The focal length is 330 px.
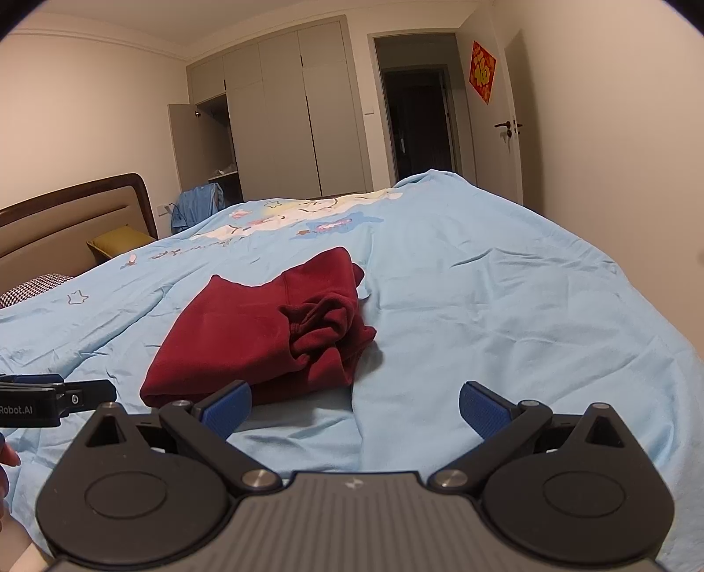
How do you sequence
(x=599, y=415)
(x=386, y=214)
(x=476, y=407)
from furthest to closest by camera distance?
(x=386, y=214) → (x=476, y=407) → (x=599, y=415)

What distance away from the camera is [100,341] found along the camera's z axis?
43.1cm

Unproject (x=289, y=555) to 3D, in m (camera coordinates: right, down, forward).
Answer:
(-0.010, 0.037, 0.037)

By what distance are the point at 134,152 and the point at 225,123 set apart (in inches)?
57.50

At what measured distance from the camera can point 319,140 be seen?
274.4 cm

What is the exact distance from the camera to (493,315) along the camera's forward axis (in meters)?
0.352

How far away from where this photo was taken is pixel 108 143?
177.6cm

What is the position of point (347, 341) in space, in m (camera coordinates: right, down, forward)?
(-0.008, 0.032, 0.308)

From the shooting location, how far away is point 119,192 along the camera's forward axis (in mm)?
1786

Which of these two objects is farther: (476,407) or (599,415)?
(476,407)

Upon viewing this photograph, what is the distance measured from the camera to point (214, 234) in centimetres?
133.3

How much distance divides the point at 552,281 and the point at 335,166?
110.38 inches

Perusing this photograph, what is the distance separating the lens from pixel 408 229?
73.6 centimetres

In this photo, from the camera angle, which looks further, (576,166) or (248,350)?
(576,166)

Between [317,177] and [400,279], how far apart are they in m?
2.711

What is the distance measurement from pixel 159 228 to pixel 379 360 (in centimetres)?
288.0

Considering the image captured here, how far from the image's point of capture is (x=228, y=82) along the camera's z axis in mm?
2541

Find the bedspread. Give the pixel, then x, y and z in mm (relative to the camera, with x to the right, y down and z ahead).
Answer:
[506, 317], at (167, 12, 337)
